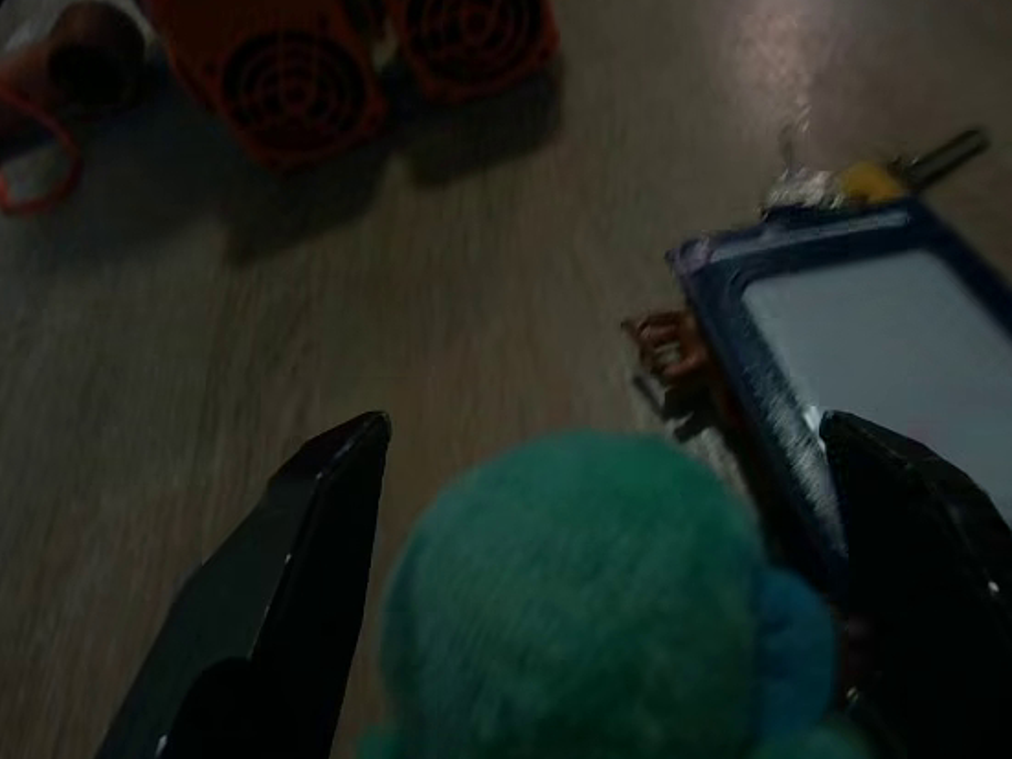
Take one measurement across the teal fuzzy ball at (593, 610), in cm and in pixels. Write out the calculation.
Real span ≈ 6.4 cm
Opposite edges: (384, 610), (827, 610)
Span in pixels = 827 - 384 = 443 px
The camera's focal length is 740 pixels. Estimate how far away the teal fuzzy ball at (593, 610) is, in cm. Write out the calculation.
Distance from the camera = focal length × real span / span in pixels = 740 × 6.4 / 443 = 10.7 cm
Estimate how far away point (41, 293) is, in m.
0.299
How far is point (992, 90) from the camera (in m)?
0.233
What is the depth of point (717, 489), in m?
0.116
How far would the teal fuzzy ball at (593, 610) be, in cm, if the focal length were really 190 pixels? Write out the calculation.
Distance from the camera = focal length × real span / span in pixels = 190 × 6.4 / 443 = 2.7 cm
